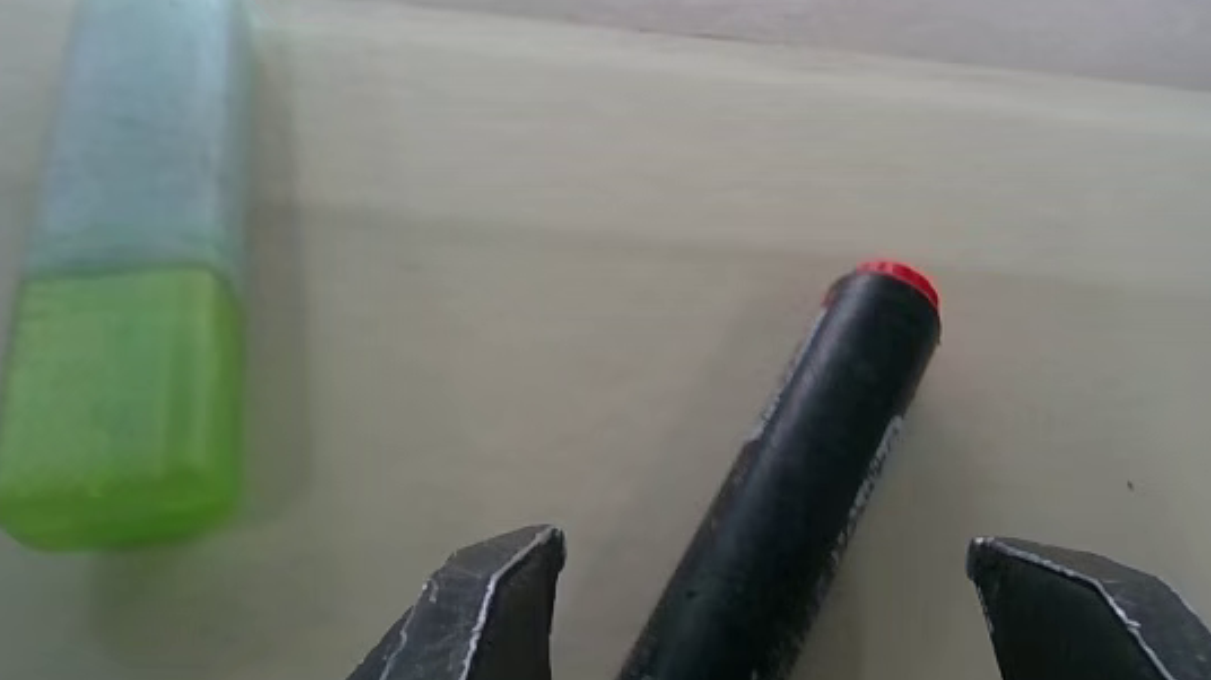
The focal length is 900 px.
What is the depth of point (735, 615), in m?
0.110
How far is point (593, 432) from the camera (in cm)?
12.9
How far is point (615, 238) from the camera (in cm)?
14.8
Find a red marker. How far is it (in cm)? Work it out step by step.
Pixel: (758, 574)
Edge pixels: (675, 571), (806, 632)
Size in pixels = √((806 − 675)² + (632 − 571)²) = 145 px
Actual size ≈ 1.8 cm
Distance = focal length × actual size / size in pixels = 900 × 1.8 / 145 = 11.2 cm
